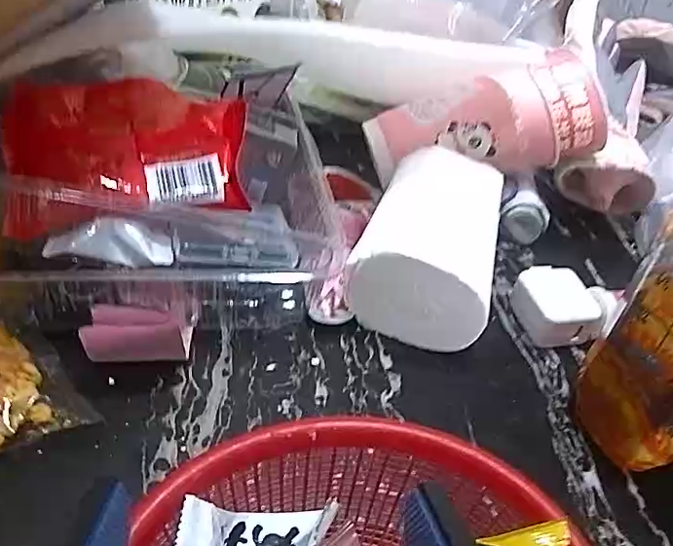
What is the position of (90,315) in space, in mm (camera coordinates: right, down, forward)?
(-126, 21, 288)

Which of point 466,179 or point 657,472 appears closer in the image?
point 657,472

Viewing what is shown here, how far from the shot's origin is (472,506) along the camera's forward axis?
21.7 centimetres

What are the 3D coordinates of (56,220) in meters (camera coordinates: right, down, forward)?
(-0.143, -0.030, 0.284)

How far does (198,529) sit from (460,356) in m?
0.204

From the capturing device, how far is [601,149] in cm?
42.7

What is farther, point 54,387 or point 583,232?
point 583,232

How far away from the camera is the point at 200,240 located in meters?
0.309

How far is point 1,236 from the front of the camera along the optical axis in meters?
0.271

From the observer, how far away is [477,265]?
318 millimetres

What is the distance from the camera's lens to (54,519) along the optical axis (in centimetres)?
22.1

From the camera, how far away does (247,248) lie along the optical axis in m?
0.313

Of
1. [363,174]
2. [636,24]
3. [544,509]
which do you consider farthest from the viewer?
[636,24]

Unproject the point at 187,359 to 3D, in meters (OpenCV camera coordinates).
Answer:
(-0.078, 0.045, 0.305)

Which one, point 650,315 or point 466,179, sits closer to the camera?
point 650,315

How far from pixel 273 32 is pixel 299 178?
9.1 centimetres

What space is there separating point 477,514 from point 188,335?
0.172m

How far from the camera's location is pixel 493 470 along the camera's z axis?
214 mm

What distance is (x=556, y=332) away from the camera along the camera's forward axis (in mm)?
348

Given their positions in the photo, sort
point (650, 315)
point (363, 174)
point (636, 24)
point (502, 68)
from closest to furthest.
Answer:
point (650, 315) < point (502, 68) < point (363, 174) < point (636, 24)

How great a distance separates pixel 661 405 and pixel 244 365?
215mm

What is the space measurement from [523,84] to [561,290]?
0.494ft

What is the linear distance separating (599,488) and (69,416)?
27.3 cm
